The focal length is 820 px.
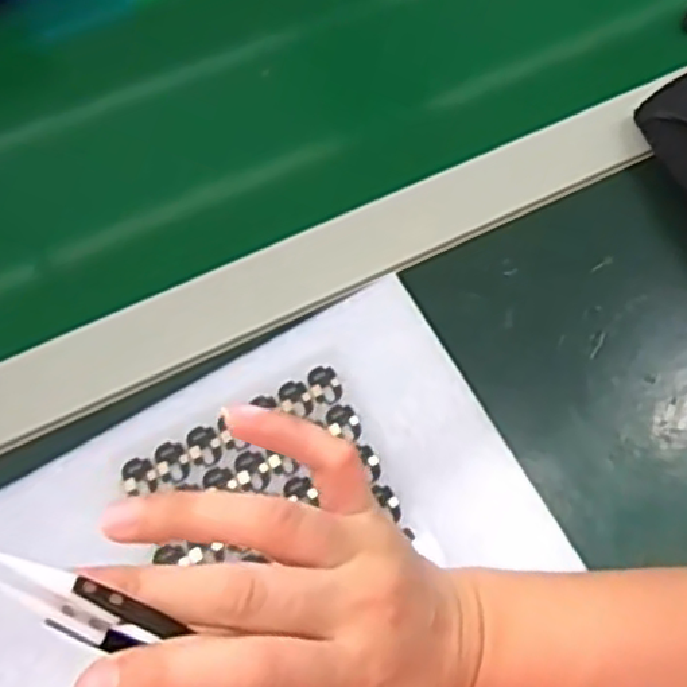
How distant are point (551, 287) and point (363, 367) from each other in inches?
4.12

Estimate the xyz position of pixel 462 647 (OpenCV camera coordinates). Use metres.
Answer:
(0.046, 0.110, 0.313)

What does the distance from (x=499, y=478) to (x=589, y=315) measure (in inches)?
3.81

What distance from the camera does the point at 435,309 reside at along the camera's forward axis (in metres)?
0.404

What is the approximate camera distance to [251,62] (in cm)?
84.6

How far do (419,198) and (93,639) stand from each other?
0.846ft

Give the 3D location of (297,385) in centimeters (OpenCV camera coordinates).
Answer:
(-1.9, 1.8, 40.4)

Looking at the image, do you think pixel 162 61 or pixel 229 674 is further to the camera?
pixel 162 61

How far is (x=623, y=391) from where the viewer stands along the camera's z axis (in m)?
0.389

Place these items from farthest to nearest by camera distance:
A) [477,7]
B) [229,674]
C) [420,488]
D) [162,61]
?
[477,7] → [162,61] → [420,488] → [229,674]

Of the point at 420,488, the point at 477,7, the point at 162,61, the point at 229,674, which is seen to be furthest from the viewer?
the point at 477,7

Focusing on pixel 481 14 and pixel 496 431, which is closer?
pixel 496 431

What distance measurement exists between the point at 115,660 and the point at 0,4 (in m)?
0.445

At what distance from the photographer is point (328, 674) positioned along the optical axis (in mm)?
258

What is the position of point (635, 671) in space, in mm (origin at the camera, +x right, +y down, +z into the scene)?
(110, 122, 309)

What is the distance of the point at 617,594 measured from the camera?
326mm

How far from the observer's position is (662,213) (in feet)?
1.358

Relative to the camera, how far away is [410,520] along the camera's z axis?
37.8 cm

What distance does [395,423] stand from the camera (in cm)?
38.9

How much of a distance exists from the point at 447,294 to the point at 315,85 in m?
0.563

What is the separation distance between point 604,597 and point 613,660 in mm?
23

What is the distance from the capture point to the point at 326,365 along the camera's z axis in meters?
0.405

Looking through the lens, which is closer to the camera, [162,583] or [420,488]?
[162,583]
